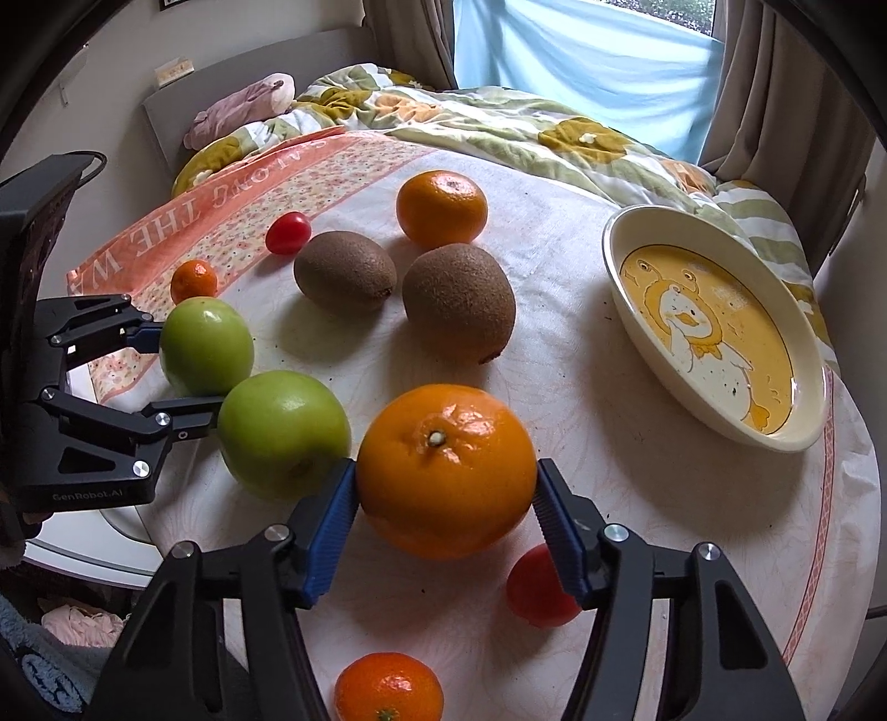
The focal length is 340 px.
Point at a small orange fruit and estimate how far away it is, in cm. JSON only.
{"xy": [444, 471], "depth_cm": 8.8}
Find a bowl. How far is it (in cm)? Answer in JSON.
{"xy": [719, 329], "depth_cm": 16.9}
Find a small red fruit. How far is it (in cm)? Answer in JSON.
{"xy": [537, 599], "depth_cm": 9.1}
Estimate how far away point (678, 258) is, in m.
0.203
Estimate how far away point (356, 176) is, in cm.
27.8
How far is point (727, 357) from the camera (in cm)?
15.8
